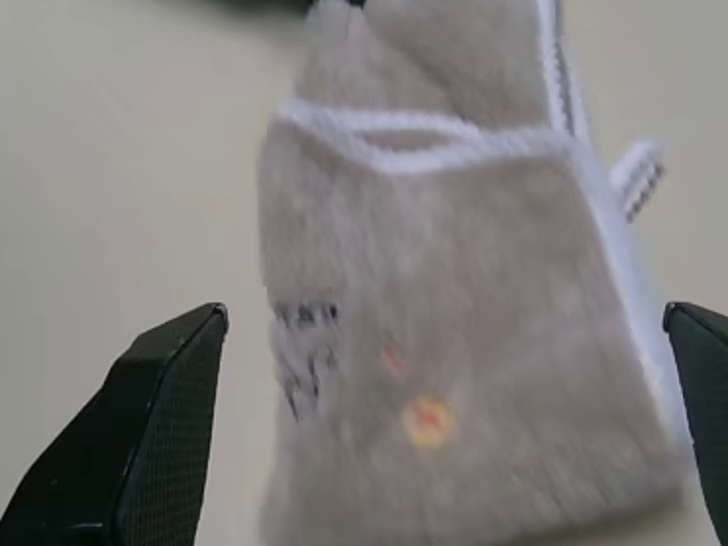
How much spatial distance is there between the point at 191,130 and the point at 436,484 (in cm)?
17.8

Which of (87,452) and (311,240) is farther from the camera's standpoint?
(311,240)

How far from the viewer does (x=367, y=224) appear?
0.299m

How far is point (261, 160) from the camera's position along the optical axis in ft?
1.048

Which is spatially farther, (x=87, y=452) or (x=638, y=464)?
(x=638, y=464)

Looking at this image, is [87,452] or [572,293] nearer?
[87,452]

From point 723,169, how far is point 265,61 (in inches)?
7.80

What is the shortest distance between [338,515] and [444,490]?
0.120 feet

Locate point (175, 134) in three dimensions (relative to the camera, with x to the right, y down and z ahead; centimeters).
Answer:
(-7.9, -5.8, 32.9)

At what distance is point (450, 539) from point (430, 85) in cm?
18.2

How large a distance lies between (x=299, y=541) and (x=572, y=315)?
0.123 meters

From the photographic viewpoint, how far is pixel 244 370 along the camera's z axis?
282 mm

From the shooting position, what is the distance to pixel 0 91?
0.335 m

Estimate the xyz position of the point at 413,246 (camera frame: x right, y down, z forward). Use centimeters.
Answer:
(1.9, -1.0, 29.3)

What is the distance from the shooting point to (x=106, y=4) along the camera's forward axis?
36.0cm

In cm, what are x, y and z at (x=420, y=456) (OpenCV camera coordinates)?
(2.0, 6.3, 26.4)

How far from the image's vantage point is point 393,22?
33.7 cm

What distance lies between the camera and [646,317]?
275mm

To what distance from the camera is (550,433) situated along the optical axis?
26.1 cm

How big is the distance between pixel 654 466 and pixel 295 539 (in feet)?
0.399

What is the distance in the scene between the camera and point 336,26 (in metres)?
0.339
